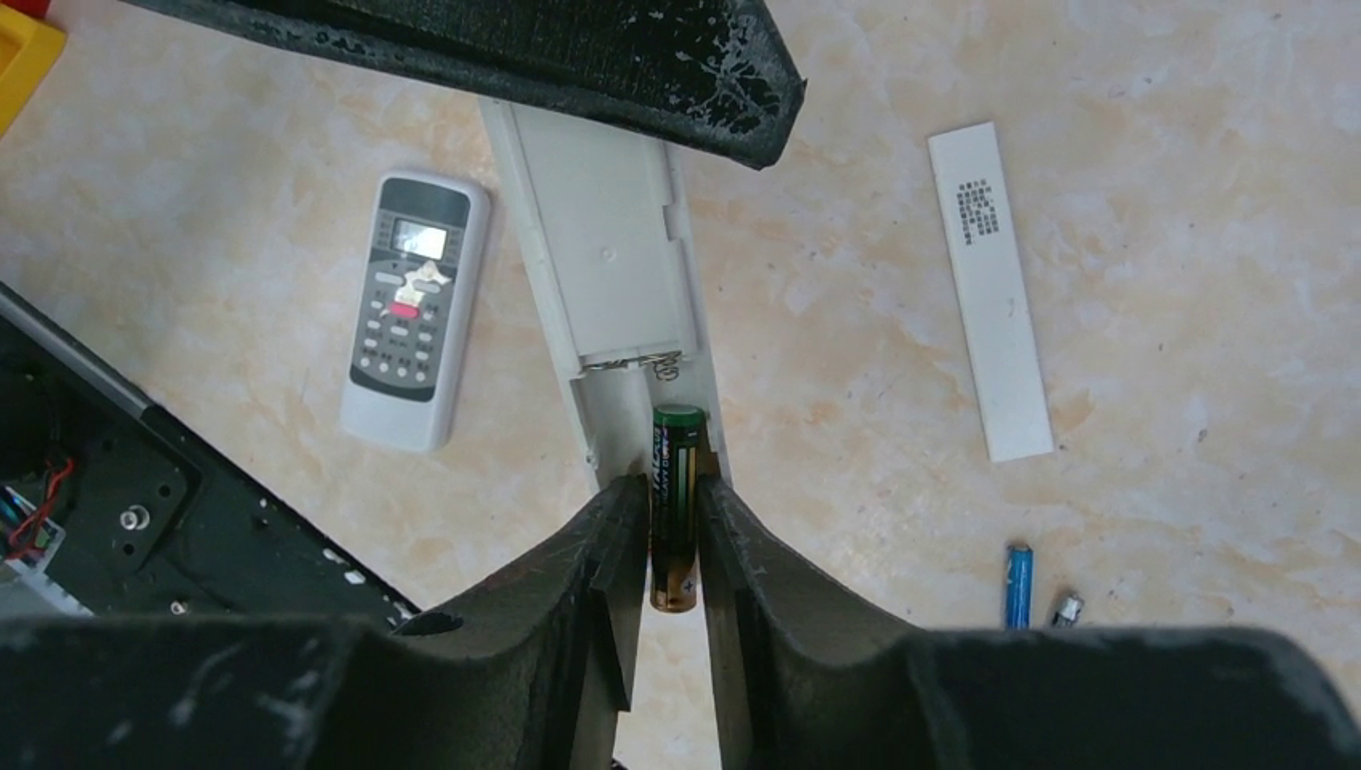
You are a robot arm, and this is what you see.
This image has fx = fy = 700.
[request] Can you estimate how wide the white remote seen at (x=432, y=212) actually is, in inches? Digits only.
[reply] 2.1
[request] Length of the white remote seen at (x=432, y=212), in inches? Digits only.
[reply] 5.2
[request] From the image, estimate how long the white strip seen at (x=966, y=161) really is. (Unit: inches) Digits only.
[reply] 5.9
[request] What would you say the width of the white strip seen at (x=966, y=161) is, in inches? Digits only.
[reply] 1.1
